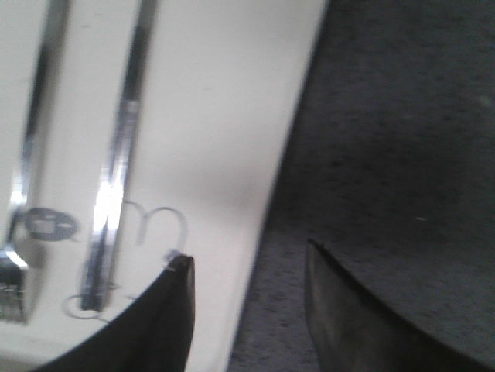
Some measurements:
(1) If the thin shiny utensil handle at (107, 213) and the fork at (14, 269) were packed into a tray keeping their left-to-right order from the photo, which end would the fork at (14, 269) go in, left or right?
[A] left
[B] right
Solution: A
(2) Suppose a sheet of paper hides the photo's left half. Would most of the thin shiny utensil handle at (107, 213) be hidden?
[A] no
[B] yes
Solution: B
